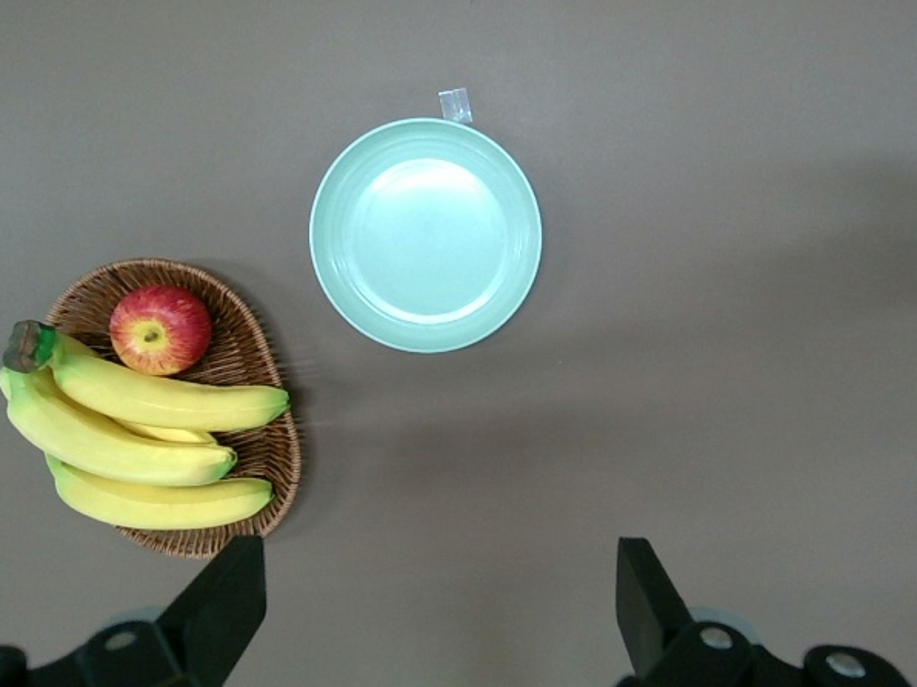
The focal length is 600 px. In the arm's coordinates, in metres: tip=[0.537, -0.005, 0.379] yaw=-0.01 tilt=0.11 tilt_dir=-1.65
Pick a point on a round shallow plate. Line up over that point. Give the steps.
Round shallow plate: at (425, 217)
Going straight down, the gripper lands at: (471, 313)
Error right in the image ~ -0.038 m
Error up in the image ~ 0.084 m
Image right, in the arm's axes = (cos(yaw), sin(yaw)) = (cos(-0.01), sin(-0.01)) = (1.000, -0.010)
Image up, in the arm's axes = (-sin(yaw), cos(yaw)) = (0.010, 1.000)
Move = error right * image right + error up * image up = -0.038 * (1.000, -0.010) + 0.084 * (0.010, 1.000) = (-0.037, 0.084) m
Target = tip + move = (0.537, -0.005) + (-0.037, 0.084) = (0.500, 0.079) m
Distance to move = sqrt((-0.037)**2 + 0.084**2) = 0.092 m
Already lined up (within 0.02 m)? 0.092 >= 0.02, so no
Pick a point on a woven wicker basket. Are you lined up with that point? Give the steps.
Woven wicker basket: at (237, 357)
Going straight down, the gripper lands at: (471, 313)
Error right in the image ~ -0.214 m
Error up in the image ~ -0.037 m
Image right, in the arm's axes = (cos(yaw), sin(yaw)) = (cos(-0.01), sin(-0.01)) = (1.000, -0.010)
Image up, in the arm's axes = (-sin(yaw), cos(yaw)) = (0.010, 1.000)
Move = error right * image right + error up * image up = -0.214 * (1.000, -0.010) + (-0.037) * (0.010, 1.000) = (-0.214, -0.035) m
Target = tip + move = (0.537, -0.005) + (-0.214, -0.035) = (0.323, -0.040) m
Distance to move = sqrt((-0.214)**2 + (-0.035)**2) = 0.217 m
Lined up (within 0.02 m)? 0.217 >= 0.02, so no
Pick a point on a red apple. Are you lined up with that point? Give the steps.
Red apple: at (159, 325)
Going straight down, the gripper lands at: (471, 313)
Error right in the image ~ -0.250 m
Error up in the image ~ 0.004 m
Image right, in the arm's axes = (cos(yaw), sin(yaw)) = (cos(-0.01), sin(-0.01)) = (1.000, -0.010)
Image up, in the arm's axes = (-sin(yaw), cos(yaw)) = (0.010, 1.000)
Move = error right * image right + error up * image up = -0.250 * (1.000, -0.010) + 0.004 * (0.010, 1.000) = (-0.250, 0.007) m
Target = tip + move = (0.537, -0.005) + (-0.250, 0.007) = (0.287, 0.002) m
Distance to move = sqrt((-0.250)**2 + 0.007**2) = 0.250 m
Lined up (within 0.02 m)? 0.250 >= 0.02, so no
